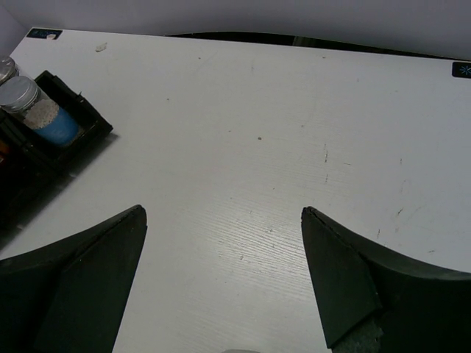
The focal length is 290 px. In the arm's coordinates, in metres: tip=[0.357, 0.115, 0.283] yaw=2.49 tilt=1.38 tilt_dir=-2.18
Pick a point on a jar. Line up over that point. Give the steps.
Jar: at (23, 99)
Where the gripper would land: (270, 287)
Error right in the image ≈ -0.331 m
Error up in the image ≈ 0.241 m
Image right, in the arm's axes = (cos(yaw), sin(yaw)) = (cos(2.49), sin(2.49)) = (-0.795, 0.606)
Image up, in the arm's axes = (-sin(yaw), cos(yaw)) = (-0.606, -0.795)
Move = error right * image right + error up * image up = -0.331 * (-0.795, 0.606) + 0.241 * (-0.606, -0.795) = (0.117, -0.392) m
Goal = tip + move = (0.357, 0.115) + (0.117, -0.392) = (0.474, -0.277) m
Distance to move = sqrt(0.117^2 + (-0.392)^2) = 0.409 m
Lined up before the move (within 0.02 m)? 0.409 >= 0.02, so no
